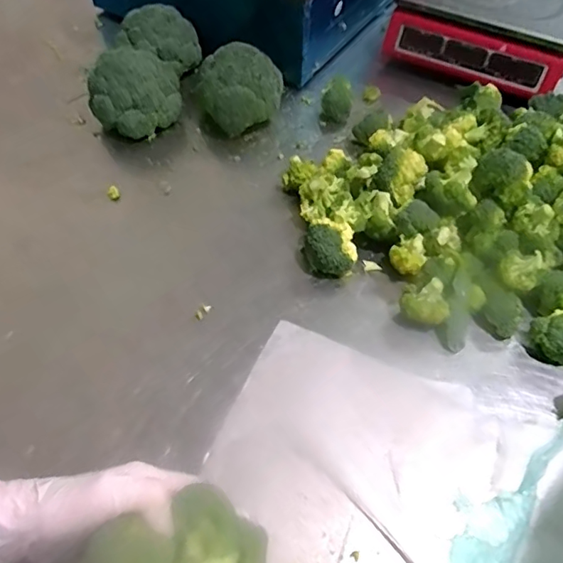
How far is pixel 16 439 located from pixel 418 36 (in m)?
0.840

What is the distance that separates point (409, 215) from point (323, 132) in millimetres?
259

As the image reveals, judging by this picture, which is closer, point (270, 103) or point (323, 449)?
point (323, 449)

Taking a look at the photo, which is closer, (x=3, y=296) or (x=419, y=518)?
(x=419, y=518)

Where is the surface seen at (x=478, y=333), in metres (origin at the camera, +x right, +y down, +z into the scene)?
(0.229, 0.061, 0.603)

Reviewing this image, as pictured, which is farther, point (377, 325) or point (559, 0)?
point (559, 0)

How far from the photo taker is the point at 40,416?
0.594 meters

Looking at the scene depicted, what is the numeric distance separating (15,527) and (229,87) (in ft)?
2.074

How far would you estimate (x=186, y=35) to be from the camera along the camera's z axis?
841 mm

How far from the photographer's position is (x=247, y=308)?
627 millimetres

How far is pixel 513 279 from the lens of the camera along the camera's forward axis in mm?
606

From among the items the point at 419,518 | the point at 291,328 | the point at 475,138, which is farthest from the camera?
the point at 475,138

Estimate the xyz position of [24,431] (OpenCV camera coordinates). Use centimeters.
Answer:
(-29.1, 17.0, 58.8)

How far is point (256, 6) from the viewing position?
902mm

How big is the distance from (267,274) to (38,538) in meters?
0.401

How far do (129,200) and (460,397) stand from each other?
50.5cm

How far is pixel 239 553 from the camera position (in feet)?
1.146

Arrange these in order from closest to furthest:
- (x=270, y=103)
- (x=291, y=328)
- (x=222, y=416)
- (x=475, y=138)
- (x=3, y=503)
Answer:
(x=3, y=503), (x=222, y=416), (x=291, y=328), (x=475, y=138), (x=270, y=103)

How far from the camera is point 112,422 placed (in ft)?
1.852

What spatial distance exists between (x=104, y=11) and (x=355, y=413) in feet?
3.055

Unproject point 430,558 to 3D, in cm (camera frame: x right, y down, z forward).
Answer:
(13.4, 24.9, 46.7)

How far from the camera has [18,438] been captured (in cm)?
58.5

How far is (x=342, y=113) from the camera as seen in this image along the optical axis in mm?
825
